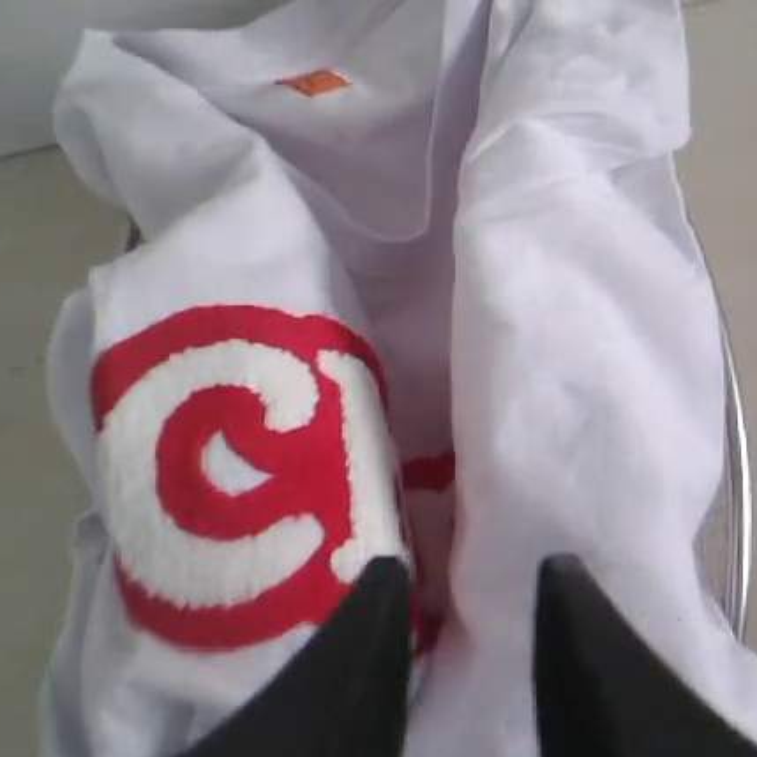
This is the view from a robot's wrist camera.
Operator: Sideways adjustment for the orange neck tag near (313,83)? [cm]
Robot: 5.6 centimetres left.
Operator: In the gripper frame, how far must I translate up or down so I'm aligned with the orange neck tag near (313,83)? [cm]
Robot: 6.5 centimetres up.
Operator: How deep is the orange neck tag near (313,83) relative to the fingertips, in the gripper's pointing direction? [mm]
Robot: About 236 millimetres.
